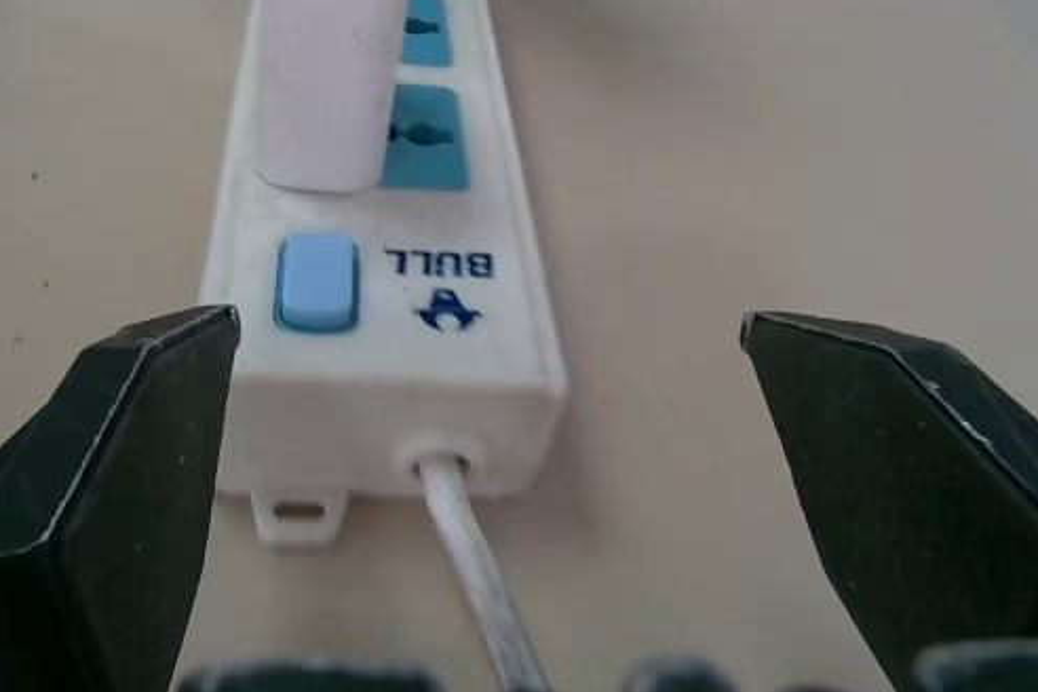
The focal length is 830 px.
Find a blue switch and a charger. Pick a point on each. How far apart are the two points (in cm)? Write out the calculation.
Blue switch: pixel (315, 283), depth ≈ 13.2 cm
Charger: pixel (330, 20), depth ≈ 12.7 cm
Gap in the image plane ≈ 4.1 cm
Depth gap = 13.2 - 12.7 = 0.5 cm
Total distance = √(gap in the image plane² + depth gap²) = √(4.1² + 0.5²) = 4.1 cm
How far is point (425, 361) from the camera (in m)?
0.129
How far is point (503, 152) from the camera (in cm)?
17.0
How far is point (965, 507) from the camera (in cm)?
6.6
